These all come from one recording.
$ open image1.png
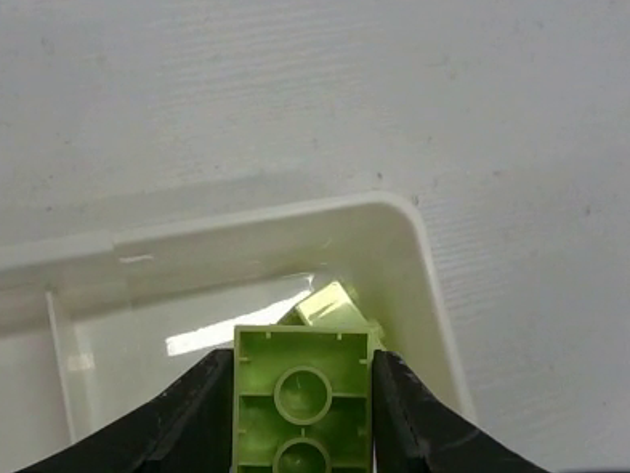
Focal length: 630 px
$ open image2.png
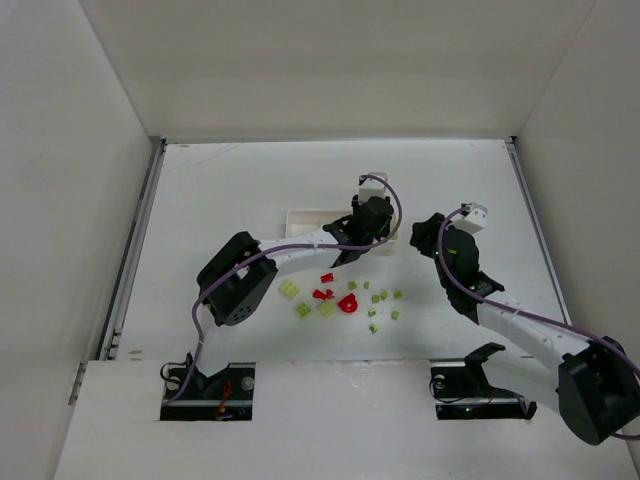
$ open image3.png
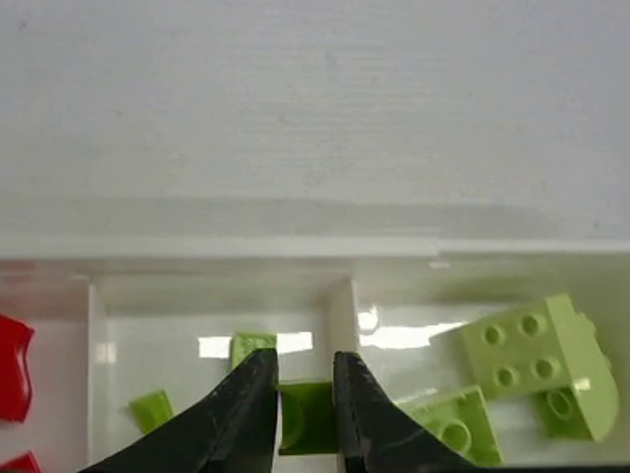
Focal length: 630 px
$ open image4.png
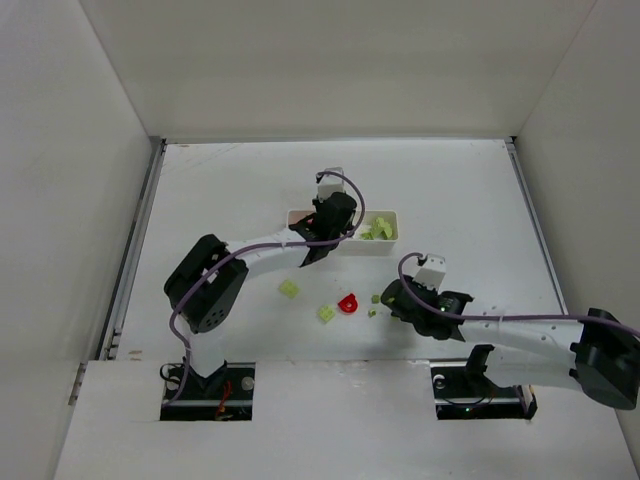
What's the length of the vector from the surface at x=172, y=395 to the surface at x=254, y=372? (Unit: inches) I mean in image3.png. 4.6 in.
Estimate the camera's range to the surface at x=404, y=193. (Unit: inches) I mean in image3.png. 10.9 in.
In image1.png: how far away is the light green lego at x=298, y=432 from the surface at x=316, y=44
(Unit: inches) 7.8 in.
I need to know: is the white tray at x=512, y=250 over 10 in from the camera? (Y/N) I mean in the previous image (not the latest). N.
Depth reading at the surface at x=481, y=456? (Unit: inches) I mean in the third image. 8.9 in.
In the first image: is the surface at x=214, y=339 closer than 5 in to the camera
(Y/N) N.
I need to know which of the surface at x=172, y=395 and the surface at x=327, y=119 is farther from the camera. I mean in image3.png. The surface at x=327, y=119.
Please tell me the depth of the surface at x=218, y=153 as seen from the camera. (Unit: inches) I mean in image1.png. 10.4 in.
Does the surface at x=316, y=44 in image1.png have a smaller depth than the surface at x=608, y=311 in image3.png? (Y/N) N.
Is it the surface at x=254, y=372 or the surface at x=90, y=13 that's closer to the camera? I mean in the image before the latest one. The surface at x=254, y=372.
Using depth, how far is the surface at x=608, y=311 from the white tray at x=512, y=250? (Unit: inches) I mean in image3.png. 2.7 in.
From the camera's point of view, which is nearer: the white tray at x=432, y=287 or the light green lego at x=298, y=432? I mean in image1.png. The light green lego.
